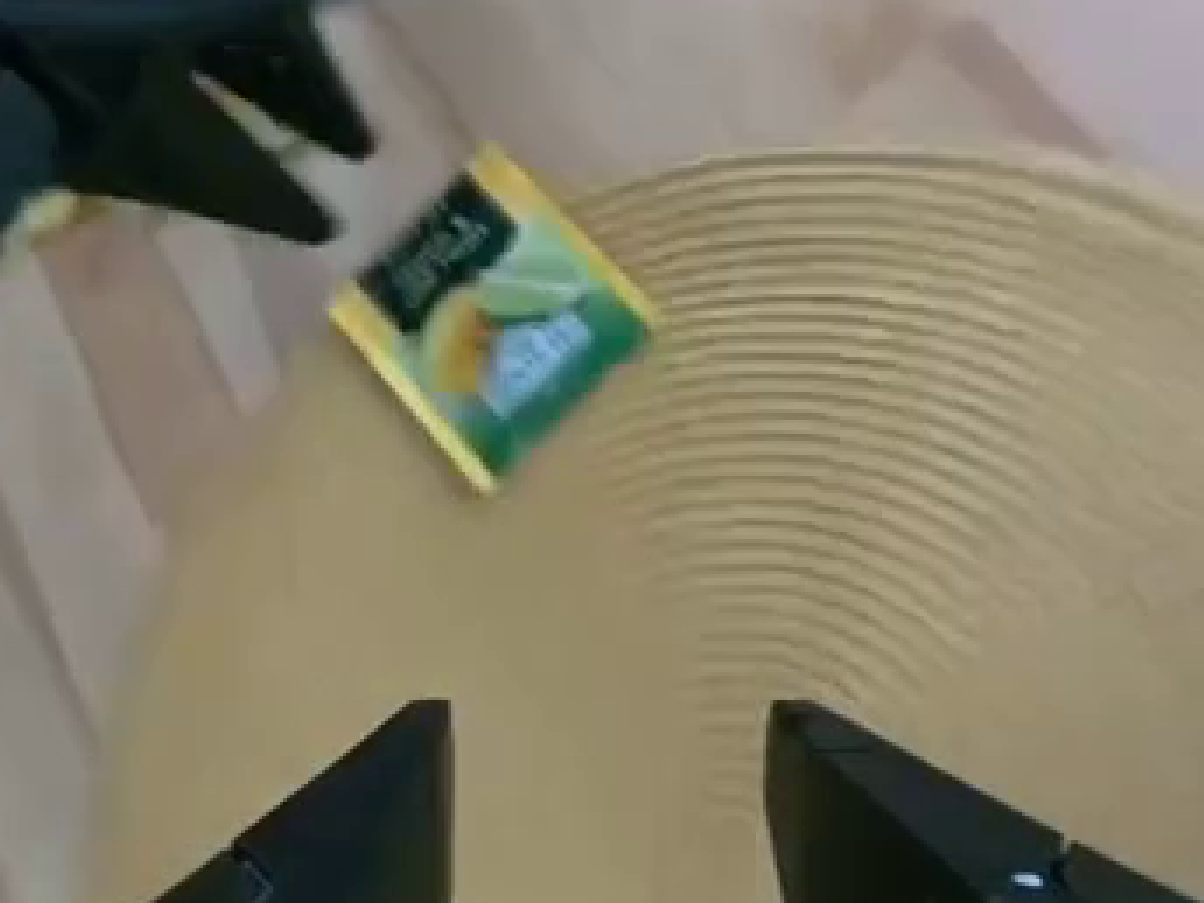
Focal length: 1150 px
- For a two-finger grasp, how wide is the sachet at (491, 323), in millimetres? No need to be exact. Format: JSON
- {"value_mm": 67}
- Camera distance of the sachet at (491, 323), in millimetres? No need to be exact. Format: JSON
- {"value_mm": 306}
